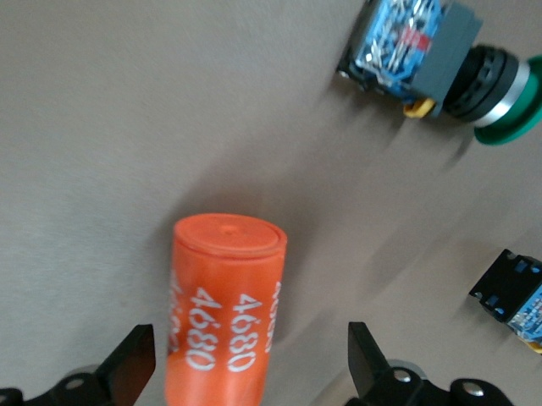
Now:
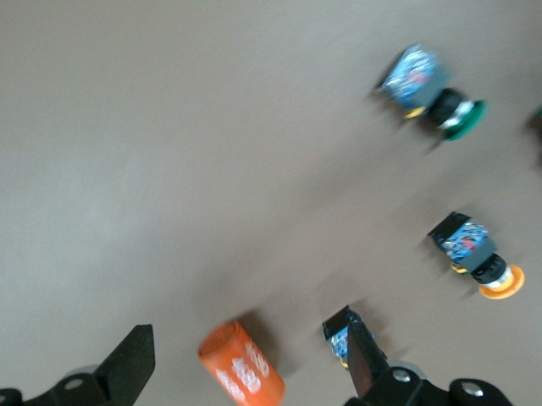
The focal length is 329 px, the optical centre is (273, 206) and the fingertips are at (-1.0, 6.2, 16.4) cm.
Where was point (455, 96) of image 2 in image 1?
[494, 62]
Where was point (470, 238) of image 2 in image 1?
out of view
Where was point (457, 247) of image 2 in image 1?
[532, 321]
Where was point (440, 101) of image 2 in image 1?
[467, 79]
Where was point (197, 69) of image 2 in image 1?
out of view
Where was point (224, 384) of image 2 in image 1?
out of view
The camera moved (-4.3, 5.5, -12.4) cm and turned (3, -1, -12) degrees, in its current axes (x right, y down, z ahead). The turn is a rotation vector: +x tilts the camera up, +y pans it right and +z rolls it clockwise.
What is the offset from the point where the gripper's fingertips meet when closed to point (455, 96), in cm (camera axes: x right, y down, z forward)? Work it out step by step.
In image 1: (494, 62)
Lens distortion: small
Without the rotation = (494, 62) rotated by (-3, 1, 12) degrees = (522, 129)
Parallax in x = 522 - 455 = 67 px
Pixels from centre = 522 - 273 = 249 px
Depth = (focal length · move right - pixels from centre · move ahead) / parallax = (329 · (-4.3) - 249 · (-12.4)) / 67 = (-1414.7 - (-3087.6)) / 67 = 1672.9 / 67 = 25.0 cm
Right of the camera ≈ 13.9 cm
Down from the camera ≈ -8.5 cm
From the fingertips = (right, down, depth) - fingertips = (13.9, -8.5, 25.0) - (-1.0, 6.2, 16.4) = (14.9, -14.7, 8.6) cm
Between the fingers? no
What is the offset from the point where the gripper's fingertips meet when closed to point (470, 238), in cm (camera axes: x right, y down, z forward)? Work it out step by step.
In image 1: out of view, so can't triangulate
Depth by eye ≈ 27.3 cm
Right of the camera ≈ 16.5 cm
Down from the camera ≈ 2.7 cm
From the fingertips = (right, down, depth) - fingertips = (16.5, 2.7, 27.3) - (-1.0, 6.2, 16.4) = (17.5, -3.5, 10.9) cm
Between the fingers? no
